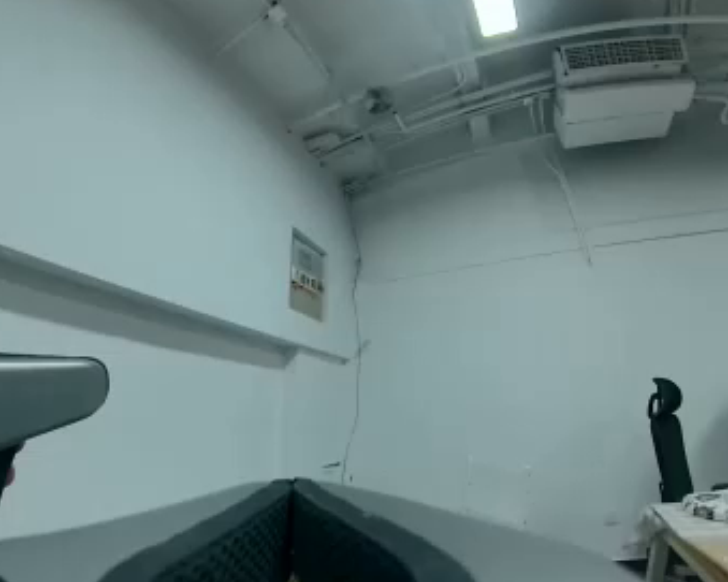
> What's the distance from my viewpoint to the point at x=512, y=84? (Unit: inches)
75.9 inches
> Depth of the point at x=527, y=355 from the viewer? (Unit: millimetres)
2021 millimetres
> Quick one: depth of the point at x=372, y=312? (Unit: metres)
2.545 metres
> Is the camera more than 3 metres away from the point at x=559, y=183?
No
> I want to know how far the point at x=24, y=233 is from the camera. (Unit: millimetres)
608 millimetres
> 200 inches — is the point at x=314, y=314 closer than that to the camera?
Yes
